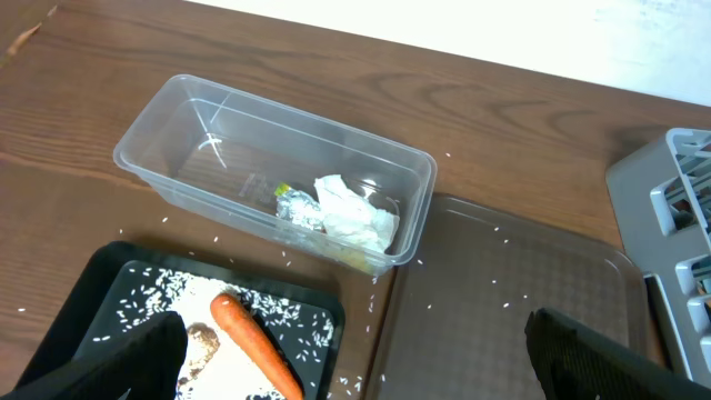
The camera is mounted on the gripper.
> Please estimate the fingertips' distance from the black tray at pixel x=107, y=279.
40.3 centimetres
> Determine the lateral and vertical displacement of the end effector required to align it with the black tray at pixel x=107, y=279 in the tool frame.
left by 27.2 centimetres and down by 17.6 centimetres
